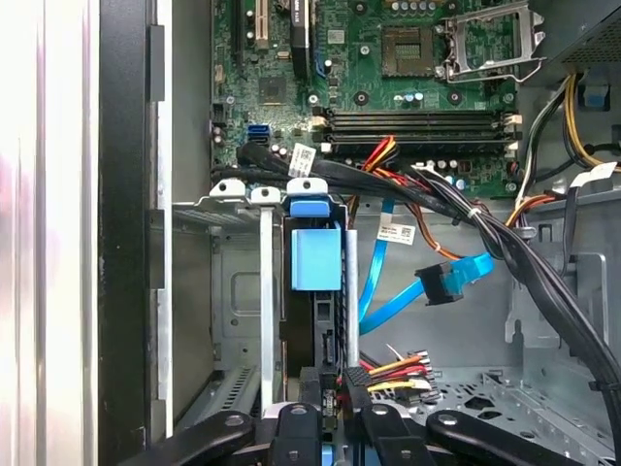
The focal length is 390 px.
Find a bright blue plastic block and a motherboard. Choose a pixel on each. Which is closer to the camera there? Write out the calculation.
Bright blue plastic block: at (315, 248), depth ≈ 16.5 cm
Motherboard: at (333, 77), depth ≈ 30.9 cm
Compare the depths: 16.5 < 30.9
Answer: bright blue plastic block
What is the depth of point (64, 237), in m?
0.325
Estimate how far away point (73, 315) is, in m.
0.323
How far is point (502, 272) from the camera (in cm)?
31.8
